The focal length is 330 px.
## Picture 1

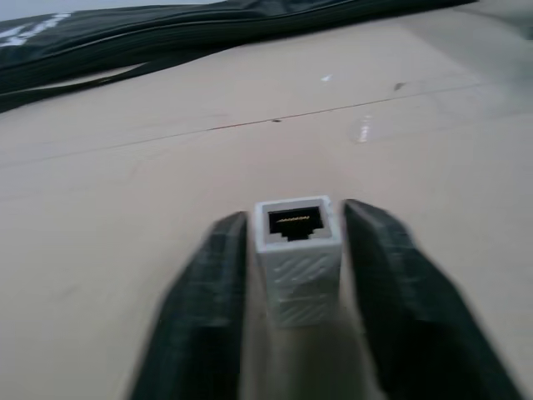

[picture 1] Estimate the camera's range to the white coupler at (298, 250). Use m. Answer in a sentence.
That's 0.082 m.
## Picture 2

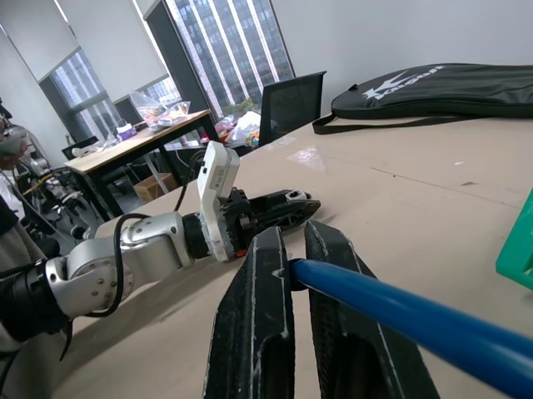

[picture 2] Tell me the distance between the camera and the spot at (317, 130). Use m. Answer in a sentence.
The depth is 0.648 m.
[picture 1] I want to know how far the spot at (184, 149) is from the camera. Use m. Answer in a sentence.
I'd estimate 0.181 m.
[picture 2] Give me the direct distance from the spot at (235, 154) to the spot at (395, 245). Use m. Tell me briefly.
~0.160 m
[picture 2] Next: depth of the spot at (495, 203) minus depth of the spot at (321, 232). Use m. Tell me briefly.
0.185 m more distance.
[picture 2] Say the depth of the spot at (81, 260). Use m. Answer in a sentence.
It's roughly 0.279 m from the lens.
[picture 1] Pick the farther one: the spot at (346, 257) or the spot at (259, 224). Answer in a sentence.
The spot at (346, 257) is the more distant one.
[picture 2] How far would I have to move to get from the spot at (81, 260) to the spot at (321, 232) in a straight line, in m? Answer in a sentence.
I get 0.260 m.
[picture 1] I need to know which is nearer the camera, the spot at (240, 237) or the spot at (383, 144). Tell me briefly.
Looks like the spot at (240, 237).
